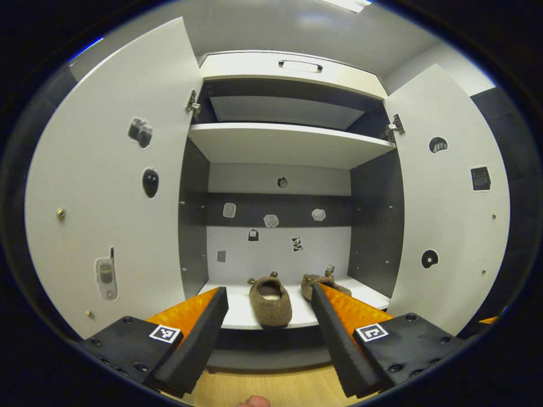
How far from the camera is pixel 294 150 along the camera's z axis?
465mm

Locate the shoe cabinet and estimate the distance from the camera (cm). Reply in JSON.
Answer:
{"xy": [285, 144], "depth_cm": 42.5}

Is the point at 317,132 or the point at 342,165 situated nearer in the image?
the point at 317,132

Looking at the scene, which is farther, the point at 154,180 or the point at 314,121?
the point at 314,121

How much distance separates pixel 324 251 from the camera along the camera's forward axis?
60.2 centimetres

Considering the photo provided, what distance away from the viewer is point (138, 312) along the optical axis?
0.13m

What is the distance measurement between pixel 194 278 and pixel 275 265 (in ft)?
0.93

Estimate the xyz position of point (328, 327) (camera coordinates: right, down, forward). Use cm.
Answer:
(3.6, 8.6, 8.3)

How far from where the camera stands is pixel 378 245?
0.44 m

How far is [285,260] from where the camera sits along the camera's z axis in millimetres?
587

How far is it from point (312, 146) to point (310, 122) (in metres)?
0.22

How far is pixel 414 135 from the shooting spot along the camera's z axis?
271mm

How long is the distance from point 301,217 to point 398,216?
315 millimetres

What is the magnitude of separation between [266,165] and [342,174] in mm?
278

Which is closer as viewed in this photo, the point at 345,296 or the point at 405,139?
the point at 345,296

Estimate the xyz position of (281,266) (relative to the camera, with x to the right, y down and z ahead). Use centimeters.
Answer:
(3.4, 24.5, 58.5)

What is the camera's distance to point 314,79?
1.112 ft

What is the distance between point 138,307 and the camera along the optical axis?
0.438 ft
